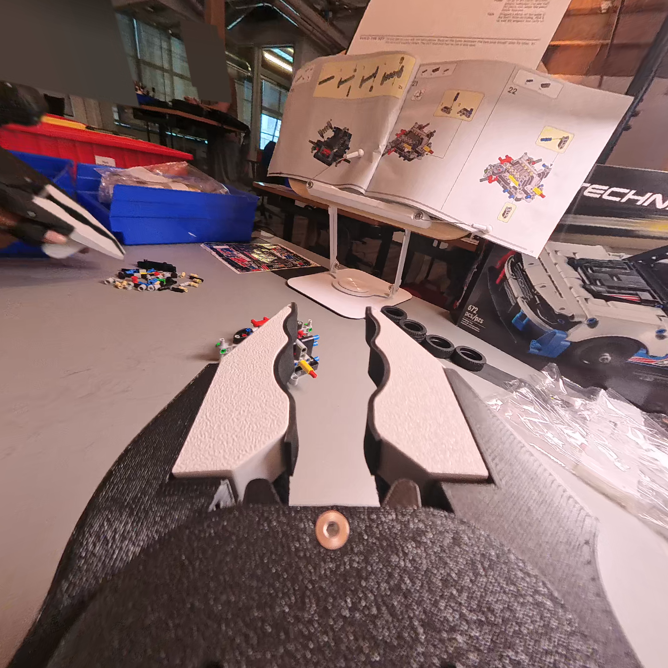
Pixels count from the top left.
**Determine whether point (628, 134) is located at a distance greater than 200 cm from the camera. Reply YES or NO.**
YES.

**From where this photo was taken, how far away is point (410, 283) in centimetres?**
212.2 cm.

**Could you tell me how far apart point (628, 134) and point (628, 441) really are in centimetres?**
468.7 cm.

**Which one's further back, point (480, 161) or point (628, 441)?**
Point (480, 161).

